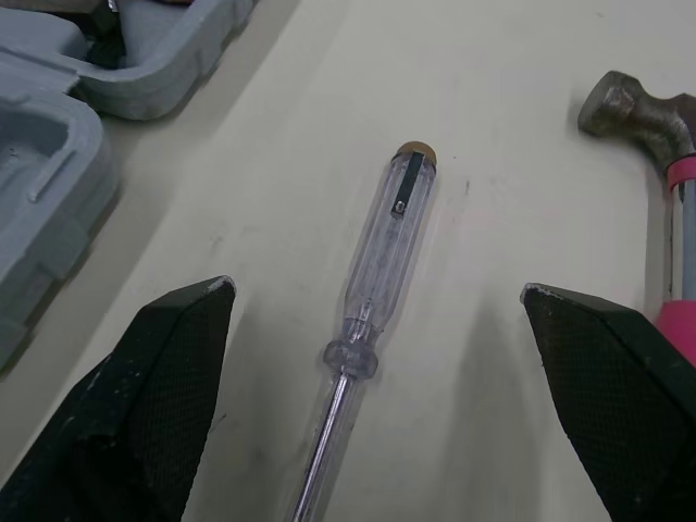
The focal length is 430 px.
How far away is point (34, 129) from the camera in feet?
0.351

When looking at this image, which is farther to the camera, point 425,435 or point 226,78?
point 226,78

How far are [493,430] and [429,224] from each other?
56 millimetres

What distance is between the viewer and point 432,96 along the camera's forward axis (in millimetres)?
142

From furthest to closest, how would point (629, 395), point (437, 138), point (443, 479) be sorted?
point (437, 138) → point (443, 479) → point (629, 395)

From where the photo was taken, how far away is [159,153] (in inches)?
4.76

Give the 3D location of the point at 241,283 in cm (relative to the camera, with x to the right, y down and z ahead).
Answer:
(-2.8, 0.5, 11.0)

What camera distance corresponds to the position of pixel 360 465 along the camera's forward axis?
9.6cm

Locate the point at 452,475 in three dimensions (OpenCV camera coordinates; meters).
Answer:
(0.024, 0.049, 0.097)

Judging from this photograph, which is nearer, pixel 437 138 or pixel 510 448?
pixel 510 448

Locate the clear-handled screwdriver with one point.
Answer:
(384, 246)

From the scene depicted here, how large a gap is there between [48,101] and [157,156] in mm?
27

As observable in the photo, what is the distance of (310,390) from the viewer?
0.332 feet

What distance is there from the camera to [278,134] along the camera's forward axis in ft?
0.425

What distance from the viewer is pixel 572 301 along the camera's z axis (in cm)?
8.1

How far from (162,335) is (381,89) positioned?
109 millimetres

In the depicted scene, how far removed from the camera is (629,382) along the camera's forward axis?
65 millimetres

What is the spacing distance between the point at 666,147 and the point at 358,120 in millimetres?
99
